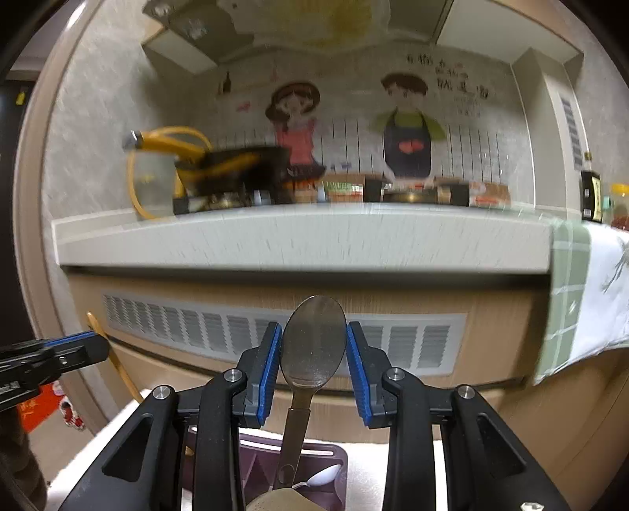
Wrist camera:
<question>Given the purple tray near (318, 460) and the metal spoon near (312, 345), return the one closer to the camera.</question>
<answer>The metal spoon</answer>
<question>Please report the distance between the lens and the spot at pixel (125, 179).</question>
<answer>53.3 centimetres</answer>
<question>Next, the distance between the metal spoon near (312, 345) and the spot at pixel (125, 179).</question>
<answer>76.6 centimetres</answer>
